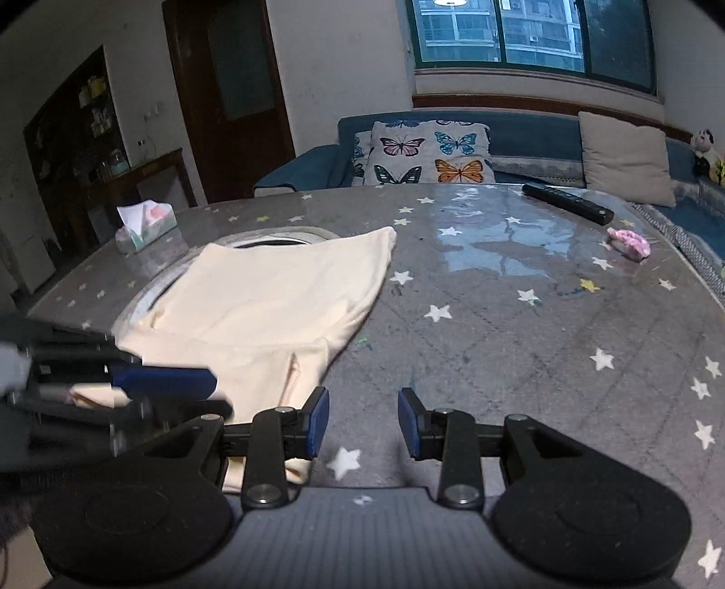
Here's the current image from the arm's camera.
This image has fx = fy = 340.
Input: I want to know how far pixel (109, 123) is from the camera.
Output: roughly 219.1cm
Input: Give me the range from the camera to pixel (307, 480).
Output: roughly 17.4cm
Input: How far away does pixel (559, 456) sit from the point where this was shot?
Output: roughly 6.7cm
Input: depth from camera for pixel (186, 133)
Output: roughly 208.8cm
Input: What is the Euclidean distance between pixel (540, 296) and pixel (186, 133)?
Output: roughly 273.6cm
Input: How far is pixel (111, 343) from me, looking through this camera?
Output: roughly 15.4cm
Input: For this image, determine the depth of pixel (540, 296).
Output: roughly 28.4cm
